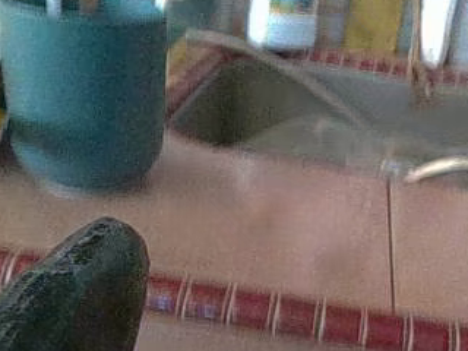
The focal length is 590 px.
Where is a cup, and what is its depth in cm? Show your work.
Pixel: (84, 73)
Opposite edges: (5, 89), (164, 89)
Apparent size = 164 - 5 = 159 px
Actual size ≈ 7.6 cm
Depth = focal length · actual size / apparent size = 590 · 7.6 / 159 = 28.2 cm
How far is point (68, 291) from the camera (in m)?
0.072
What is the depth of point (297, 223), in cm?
31.6
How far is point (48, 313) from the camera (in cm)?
6.7
